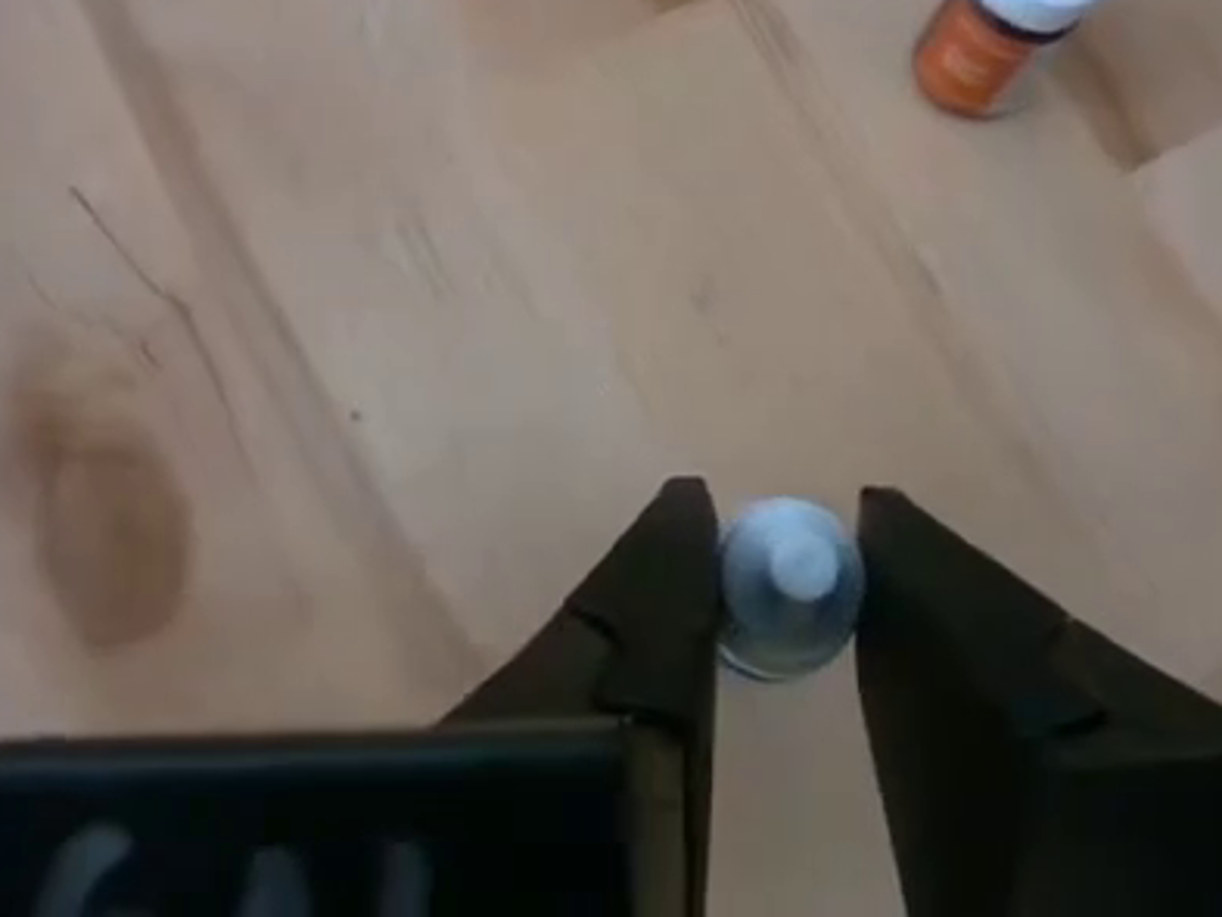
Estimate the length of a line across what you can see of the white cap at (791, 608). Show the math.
Actual size ≈ 1.6 cm
Edge pixels: (789, 679), (795, 499)
Size in the image = √((795 - 789)² + (679 - 499)²) = 180 px
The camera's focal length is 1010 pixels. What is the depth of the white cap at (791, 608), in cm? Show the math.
Depth = focal length · actual size / size in the image = 1010 · 1.6 / 180 = 9.0 cm
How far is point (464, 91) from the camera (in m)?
0.148
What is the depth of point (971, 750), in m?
0.069
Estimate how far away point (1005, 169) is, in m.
0.159
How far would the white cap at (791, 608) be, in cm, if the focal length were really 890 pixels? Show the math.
Depth = focal length · actual size / size in the image = 890 · 1.6 / 180 = 7.9 cm
